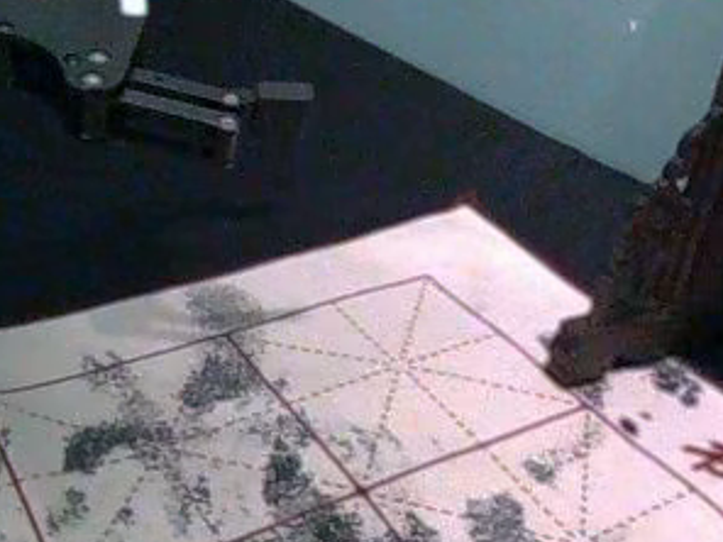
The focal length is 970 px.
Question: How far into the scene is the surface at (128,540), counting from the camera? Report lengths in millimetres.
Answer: 283 mm from the camera.

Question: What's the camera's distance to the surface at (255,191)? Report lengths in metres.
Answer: The surface at (255,191) sits about 0.484 m away.

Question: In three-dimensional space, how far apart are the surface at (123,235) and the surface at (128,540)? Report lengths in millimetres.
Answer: That's roughly 187 mm.

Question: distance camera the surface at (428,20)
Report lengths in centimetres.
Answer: The depth is 64.2 cm.

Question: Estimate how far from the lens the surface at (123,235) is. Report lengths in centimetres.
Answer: Looks like 43.8 cm.

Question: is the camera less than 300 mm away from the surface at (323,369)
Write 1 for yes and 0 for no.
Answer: 0

